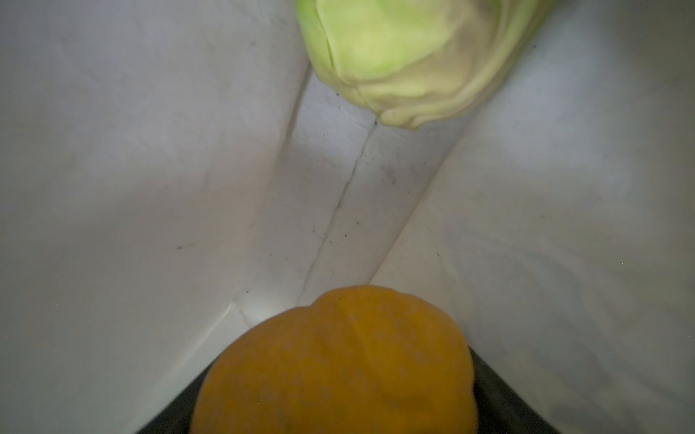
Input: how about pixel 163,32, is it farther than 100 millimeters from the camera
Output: no
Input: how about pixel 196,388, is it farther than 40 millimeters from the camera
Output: yes
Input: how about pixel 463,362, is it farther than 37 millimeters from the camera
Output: yes
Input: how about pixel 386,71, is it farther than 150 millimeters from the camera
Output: no
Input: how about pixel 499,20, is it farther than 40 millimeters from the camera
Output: yes
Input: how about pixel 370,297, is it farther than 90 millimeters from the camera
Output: no
